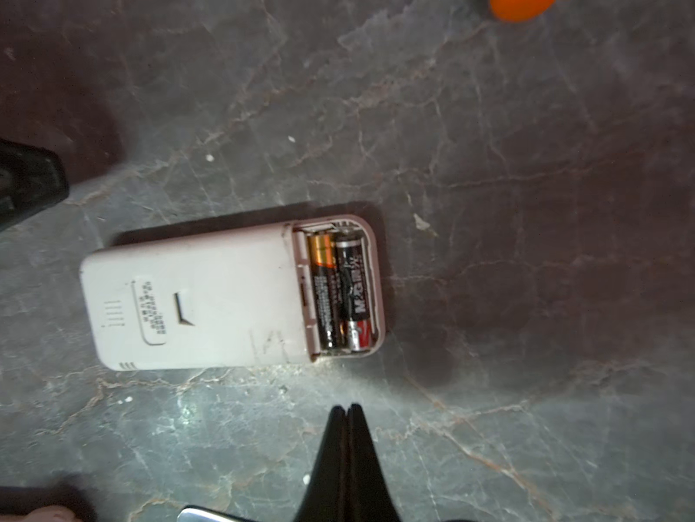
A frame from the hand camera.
**Tell me the distance between the surface at x=308, y=311 and the tabletop at pixel x=563, y=226.**
About 100 millimeters.

**How much distance separates the camera from the tabletop at pixel x=563, y=226?**
About 110 millimeters.

**How far away from the viewer does the surface at x=139, y=310 sit?**
About 127 millimeters.

